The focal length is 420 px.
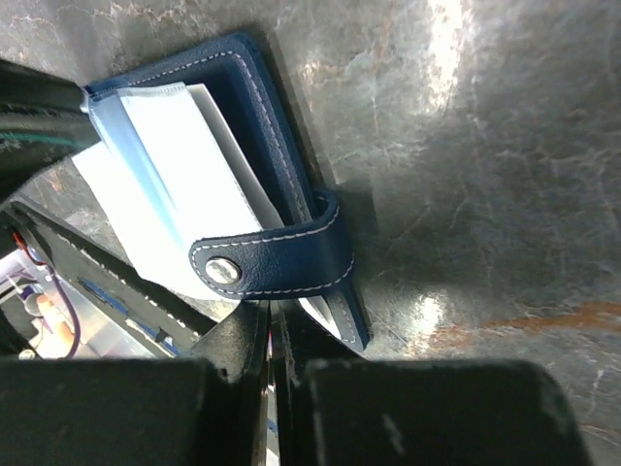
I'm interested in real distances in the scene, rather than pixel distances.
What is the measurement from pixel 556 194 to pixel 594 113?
0.015 meters

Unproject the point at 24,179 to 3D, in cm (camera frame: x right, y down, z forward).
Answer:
(-10.2, -1.9, 14.1)

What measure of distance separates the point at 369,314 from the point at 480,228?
0.177ft

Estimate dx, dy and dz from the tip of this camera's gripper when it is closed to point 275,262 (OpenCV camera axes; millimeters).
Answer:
(5, -10, -43)

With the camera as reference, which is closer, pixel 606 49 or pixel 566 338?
pixel 606 49

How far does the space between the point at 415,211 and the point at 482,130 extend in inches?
0.99

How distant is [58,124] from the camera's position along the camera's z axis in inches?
5.21

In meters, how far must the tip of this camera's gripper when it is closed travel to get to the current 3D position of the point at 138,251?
0.082

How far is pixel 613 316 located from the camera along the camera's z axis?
8.3cm

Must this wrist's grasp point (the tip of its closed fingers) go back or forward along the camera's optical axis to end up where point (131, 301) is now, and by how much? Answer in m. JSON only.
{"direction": "forward", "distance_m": 0.196}

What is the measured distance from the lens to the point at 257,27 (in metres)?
0.093

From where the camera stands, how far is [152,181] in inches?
5.98

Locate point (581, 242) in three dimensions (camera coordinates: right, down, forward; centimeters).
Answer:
(4.8, 0.2, 7.8)

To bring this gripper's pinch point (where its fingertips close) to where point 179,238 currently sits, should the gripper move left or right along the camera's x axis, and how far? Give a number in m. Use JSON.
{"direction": "left", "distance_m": 0.040}

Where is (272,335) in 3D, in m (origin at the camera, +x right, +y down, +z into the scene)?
(-0.009, 0.024, 0.096)

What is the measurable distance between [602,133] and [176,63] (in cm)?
9.6

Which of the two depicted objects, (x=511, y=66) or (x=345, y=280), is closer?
(x=511, y=66)

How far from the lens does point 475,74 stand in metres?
0.072

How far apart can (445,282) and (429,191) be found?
26 mm

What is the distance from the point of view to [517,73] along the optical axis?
0.068 meters

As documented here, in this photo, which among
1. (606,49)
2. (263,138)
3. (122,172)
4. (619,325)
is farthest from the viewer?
(122,172)

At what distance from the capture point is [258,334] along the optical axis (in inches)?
3.56

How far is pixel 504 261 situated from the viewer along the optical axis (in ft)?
0.298

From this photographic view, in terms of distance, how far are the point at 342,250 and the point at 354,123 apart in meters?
0.033

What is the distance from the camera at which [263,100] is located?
0.100 m

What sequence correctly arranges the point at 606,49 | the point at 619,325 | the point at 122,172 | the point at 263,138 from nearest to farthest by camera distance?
the point at 606,49
the point at 619,325
the point at 263,138
the point at 122,172

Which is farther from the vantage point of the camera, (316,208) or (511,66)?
(316,208)
